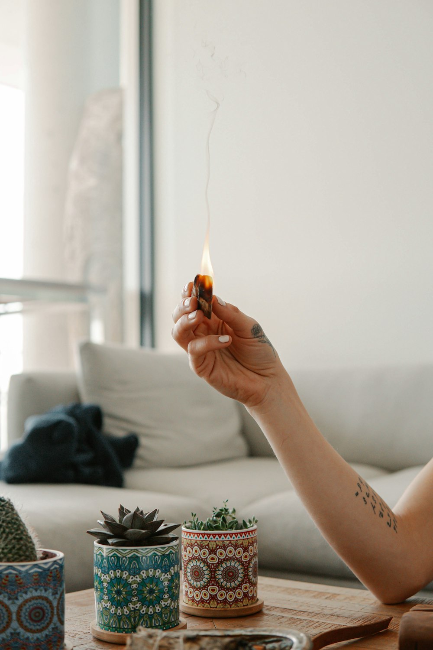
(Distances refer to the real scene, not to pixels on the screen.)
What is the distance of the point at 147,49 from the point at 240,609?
3.07 m

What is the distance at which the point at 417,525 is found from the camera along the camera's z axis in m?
0.83

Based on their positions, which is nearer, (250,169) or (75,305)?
(250,169)

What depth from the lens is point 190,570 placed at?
721mm

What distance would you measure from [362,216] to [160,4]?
156 centimetres

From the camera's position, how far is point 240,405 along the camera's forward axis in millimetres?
2398

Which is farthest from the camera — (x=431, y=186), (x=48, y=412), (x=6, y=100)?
(x=6, y=100)

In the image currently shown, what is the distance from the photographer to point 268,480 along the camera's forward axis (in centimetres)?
184

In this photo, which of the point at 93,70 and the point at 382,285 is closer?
the point at 382,285

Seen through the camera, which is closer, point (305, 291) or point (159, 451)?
point (159, 451)

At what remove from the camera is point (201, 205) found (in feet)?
9.25

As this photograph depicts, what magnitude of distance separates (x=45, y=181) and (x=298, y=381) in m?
1.44

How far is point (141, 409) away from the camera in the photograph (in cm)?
212

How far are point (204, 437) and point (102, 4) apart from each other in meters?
2.17

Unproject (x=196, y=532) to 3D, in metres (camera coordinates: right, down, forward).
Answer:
(-0.02, 0.22, 0.72)

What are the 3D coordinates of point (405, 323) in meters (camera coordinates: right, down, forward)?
(0.68, -0.01, 2.40)

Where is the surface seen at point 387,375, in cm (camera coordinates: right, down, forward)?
(56, 16, 219)

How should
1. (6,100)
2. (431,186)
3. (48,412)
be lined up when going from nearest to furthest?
(48,412)
(431,186)
(6,100)

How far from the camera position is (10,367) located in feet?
8.84

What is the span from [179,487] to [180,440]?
0.34 meters

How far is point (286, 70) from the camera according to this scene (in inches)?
93.0

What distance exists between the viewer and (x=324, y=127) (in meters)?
2.44

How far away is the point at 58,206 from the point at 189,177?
59 cm
